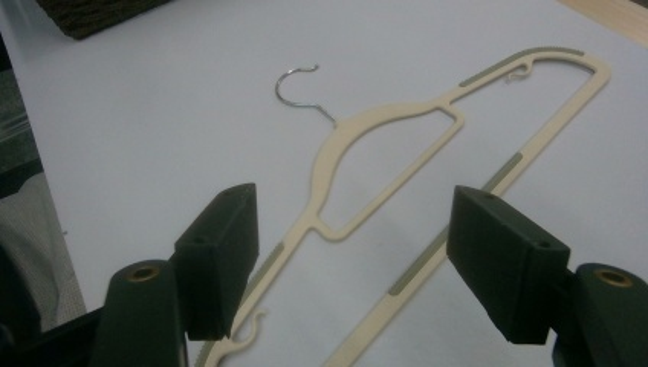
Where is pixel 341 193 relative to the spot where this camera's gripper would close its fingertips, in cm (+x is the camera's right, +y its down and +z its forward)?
(0.5, 0.1, 13.4)

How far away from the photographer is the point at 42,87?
323 millimetres

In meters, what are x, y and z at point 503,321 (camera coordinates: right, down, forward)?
(0.041, 0.032, 0.075)

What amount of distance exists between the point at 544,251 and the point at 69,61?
0.433 meters

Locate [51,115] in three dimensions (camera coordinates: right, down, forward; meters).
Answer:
(-0.251, -0.063, 0.304)

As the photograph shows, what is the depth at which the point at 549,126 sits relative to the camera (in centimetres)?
26.5

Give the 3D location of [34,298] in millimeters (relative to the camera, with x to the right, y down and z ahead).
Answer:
(-260, 104, 297)

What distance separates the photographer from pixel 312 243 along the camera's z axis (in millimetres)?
228

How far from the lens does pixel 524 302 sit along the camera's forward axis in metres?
0.070

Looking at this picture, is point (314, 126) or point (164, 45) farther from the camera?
point (164, 45)

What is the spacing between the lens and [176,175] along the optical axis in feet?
0.863

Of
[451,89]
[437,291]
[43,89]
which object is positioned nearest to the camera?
[437,291]

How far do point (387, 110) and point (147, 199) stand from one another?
0.205 meters

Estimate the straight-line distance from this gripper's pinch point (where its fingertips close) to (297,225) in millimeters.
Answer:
125

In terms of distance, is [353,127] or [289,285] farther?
[353,127]

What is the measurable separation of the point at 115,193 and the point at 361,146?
19.7 centimetres

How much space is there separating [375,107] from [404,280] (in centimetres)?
14.5

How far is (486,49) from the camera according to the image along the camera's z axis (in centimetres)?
31.3

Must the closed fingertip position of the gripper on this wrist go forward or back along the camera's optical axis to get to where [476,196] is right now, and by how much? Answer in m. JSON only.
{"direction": "back", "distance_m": 0.022}

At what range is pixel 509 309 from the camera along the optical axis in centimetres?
7.3

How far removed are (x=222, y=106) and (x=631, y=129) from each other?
1.104ft

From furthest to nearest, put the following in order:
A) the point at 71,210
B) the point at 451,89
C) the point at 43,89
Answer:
the point at 43,89, the point at 451,89, the point at 71,210

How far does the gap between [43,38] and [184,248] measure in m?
0.436

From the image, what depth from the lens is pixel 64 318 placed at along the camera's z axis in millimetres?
275

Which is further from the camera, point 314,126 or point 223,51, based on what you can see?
point 223,51

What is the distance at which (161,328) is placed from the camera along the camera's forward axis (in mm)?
53

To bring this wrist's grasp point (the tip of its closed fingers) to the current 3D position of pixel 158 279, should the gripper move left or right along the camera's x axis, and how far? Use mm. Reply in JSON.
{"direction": "left", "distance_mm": 41}
